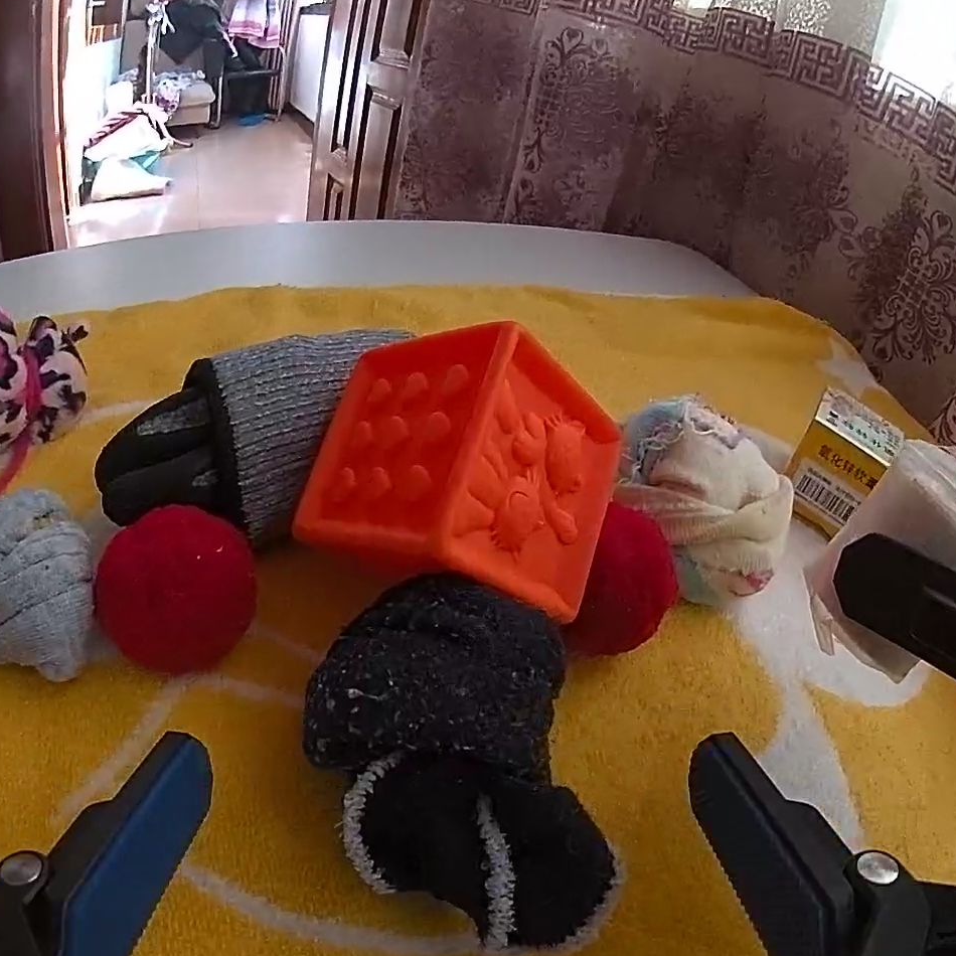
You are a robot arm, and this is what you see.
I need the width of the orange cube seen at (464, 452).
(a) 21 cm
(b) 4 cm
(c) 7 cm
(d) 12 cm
c

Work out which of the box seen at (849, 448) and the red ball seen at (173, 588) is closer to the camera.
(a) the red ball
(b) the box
a

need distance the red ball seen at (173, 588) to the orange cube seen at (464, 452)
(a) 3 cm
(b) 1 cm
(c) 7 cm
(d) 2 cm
c

